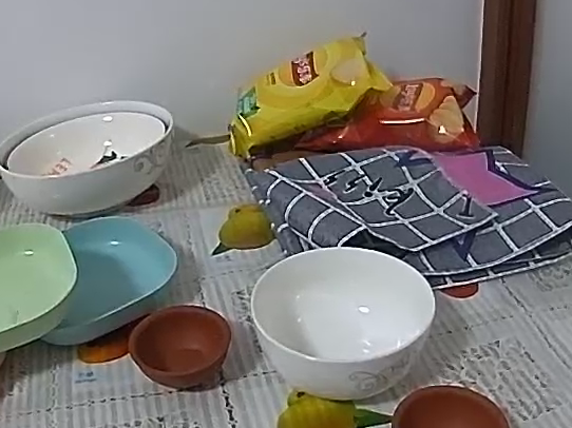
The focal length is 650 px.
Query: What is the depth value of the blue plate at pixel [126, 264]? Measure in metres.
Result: 0.560 metres, roughly.
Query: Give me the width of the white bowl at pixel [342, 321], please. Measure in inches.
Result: 4.6 inches, roughly.
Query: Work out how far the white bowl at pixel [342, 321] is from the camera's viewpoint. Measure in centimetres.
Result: Around 47.4 centimetres.
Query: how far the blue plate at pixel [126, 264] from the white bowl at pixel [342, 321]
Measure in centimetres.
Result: Just about 20.8 centimetres.
